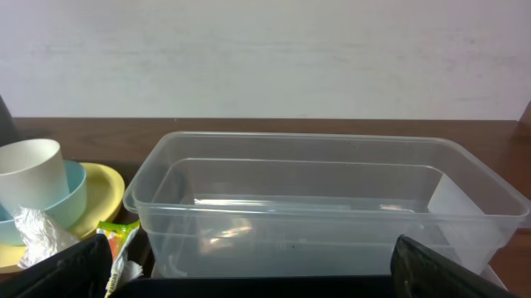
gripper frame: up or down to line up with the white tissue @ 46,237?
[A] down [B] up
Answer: A
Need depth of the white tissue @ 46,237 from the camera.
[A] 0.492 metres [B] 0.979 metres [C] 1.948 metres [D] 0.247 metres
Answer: D
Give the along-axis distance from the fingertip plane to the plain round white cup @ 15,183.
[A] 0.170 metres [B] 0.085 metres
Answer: A
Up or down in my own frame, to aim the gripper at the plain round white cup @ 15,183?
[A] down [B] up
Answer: A
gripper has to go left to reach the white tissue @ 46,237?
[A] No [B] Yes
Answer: B
